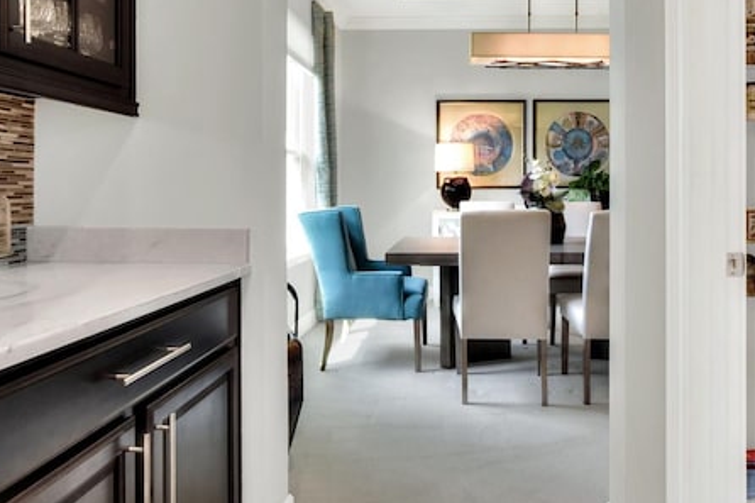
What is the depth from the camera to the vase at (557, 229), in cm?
405.5
